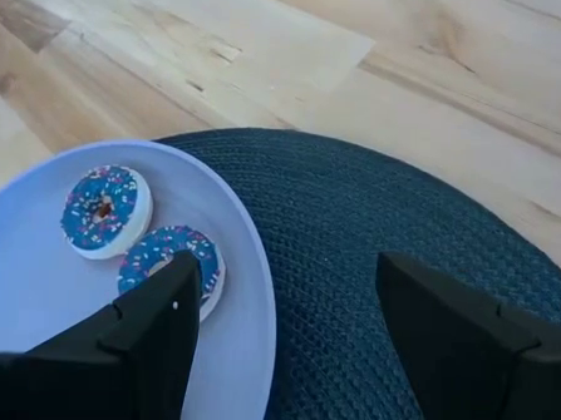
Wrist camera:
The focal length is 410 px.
To approach the donut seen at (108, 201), should a gripper at the image's centre head left or right in the picture?
=> left
On which side should I place a label so it stays clear of the donut, left or right?
=> right
Using clock directions with 12 straight ahead, is the lavender plate seen at (11, 287) nearer 9 o'clock or 3 o'clock for someone in front of the camera facing it?
=> 3 o'clock
